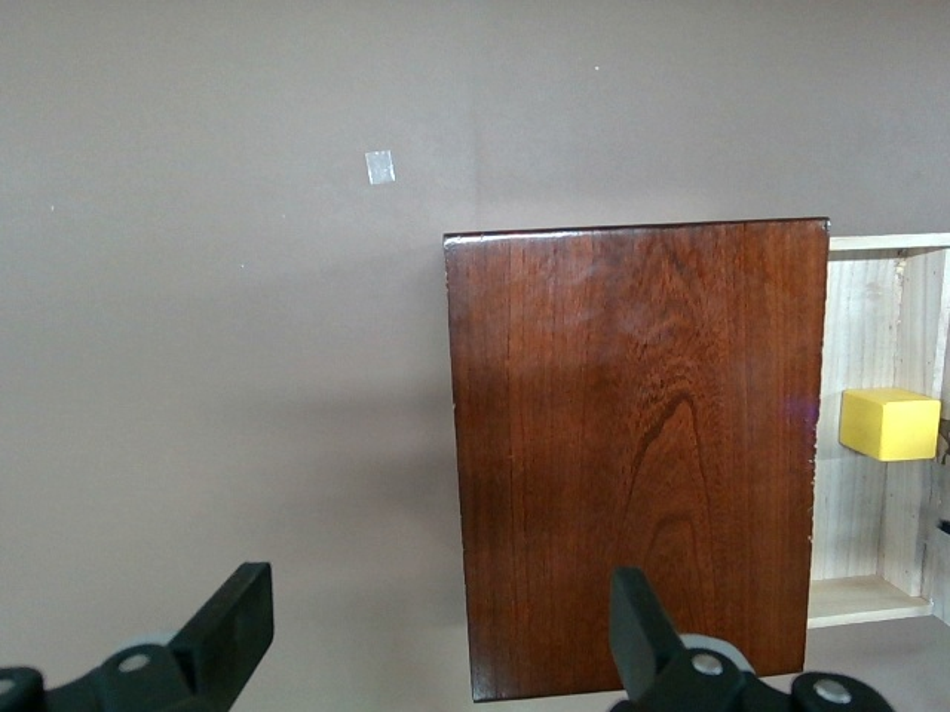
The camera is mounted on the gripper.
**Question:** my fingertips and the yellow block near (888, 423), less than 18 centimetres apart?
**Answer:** No

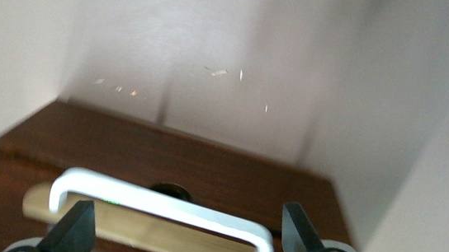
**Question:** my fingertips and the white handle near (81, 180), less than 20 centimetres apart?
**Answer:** Yes

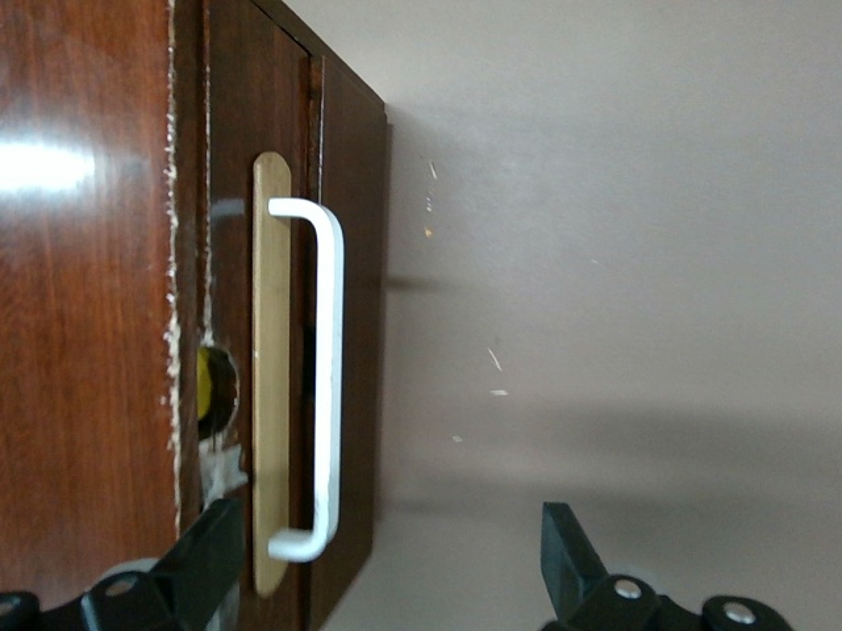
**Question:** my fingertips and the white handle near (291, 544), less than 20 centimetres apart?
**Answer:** Yes

